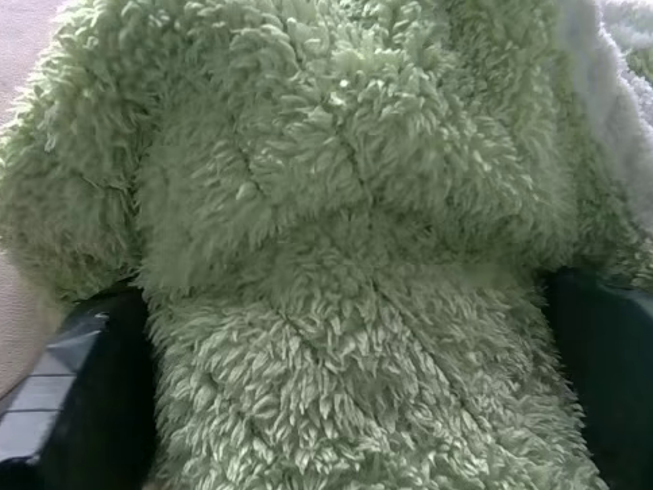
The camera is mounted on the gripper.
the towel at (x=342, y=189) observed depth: 7 cm
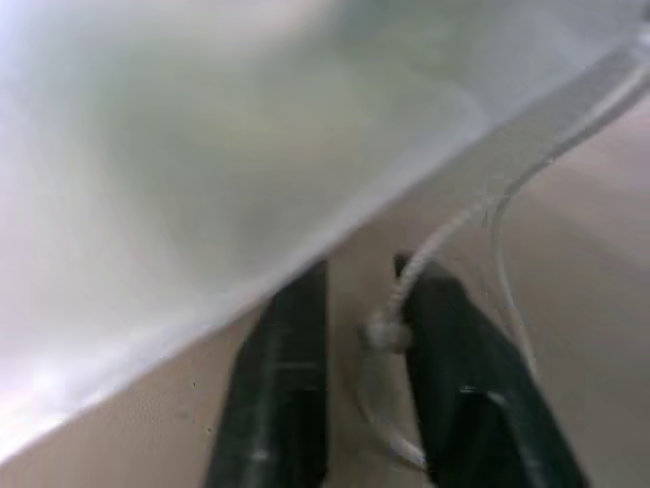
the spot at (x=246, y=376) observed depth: 6 cm
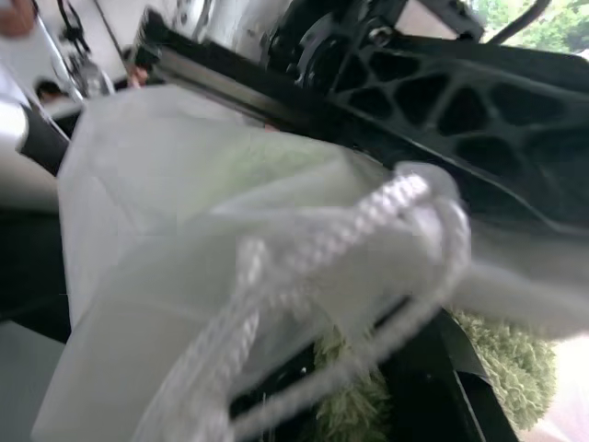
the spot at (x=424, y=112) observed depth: 7 cm
